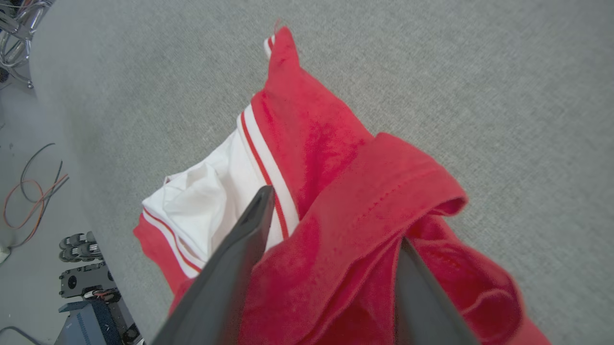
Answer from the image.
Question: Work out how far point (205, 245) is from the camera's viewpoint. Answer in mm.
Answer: It's about 141 mm away.

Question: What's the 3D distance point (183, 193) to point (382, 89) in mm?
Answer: About 140 mm, straight-line.

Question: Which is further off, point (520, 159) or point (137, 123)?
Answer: Point (137, 123) is farther.

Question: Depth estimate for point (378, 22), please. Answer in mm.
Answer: Roughly 160 mm.

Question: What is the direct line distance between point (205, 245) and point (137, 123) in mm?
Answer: I'd say 140 mm.

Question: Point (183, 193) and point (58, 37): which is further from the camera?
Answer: My answer is point (58, 37).

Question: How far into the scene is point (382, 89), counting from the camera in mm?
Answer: That's 149 mm.

